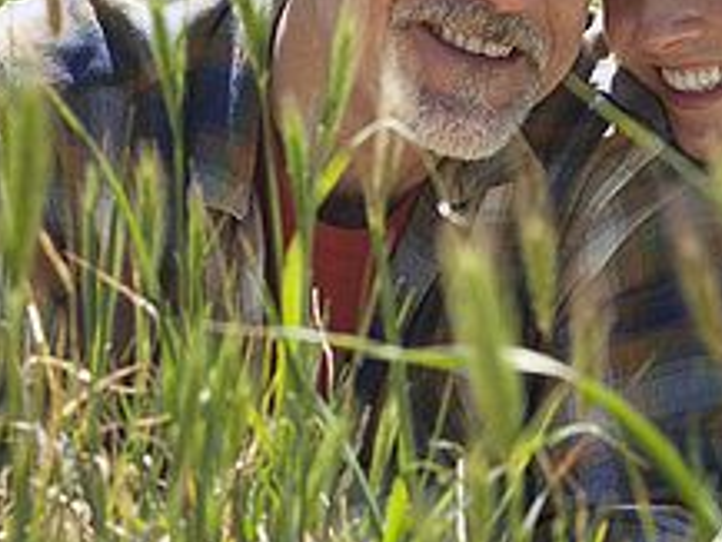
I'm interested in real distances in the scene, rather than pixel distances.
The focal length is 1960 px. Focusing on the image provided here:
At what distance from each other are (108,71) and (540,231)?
160 cm

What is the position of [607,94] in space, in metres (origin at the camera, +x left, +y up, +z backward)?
(-0.32, 0.24, -2.66)

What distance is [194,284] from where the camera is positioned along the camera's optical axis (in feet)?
4.11

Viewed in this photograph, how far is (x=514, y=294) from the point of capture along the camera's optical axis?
2363 millimetres

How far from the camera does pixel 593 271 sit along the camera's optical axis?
250 cm

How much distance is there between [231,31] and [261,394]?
1.04m

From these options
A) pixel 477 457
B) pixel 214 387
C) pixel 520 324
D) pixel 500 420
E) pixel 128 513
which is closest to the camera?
pixel 500 420

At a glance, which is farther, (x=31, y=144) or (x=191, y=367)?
(x=191, y=367)

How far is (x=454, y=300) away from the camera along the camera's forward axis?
2.84 feet

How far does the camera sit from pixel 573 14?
2545 mm

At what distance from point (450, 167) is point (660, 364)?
369 mm

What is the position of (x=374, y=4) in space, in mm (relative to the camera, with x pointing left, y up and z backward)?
(-17, 346, -2556)

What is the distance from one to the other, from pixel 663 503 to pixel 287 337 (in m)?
1.25

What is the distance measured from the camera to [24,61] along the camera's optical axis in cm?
99

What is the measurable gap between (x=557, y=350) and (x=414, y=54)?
0.46 meters

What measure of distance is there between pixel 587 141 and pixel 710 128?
175mm

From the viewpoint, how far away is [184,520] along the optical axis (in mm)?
1421

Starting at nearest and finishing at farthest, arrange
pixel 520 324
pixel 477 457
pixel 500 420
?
pixel 500 420
pixel 477 457
pixel 520 324

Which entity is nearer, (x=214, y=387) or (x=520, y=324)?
(x=214, y=387)

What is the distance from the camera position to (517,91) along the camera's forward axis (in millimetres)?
2489

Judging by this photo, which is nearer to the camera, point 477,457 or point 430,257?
point 477,457

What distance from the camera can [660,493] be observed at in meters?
2.36

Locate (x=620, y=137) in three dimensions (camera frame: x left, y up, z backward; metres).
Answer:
(-0.33, 0.17, -2.55)
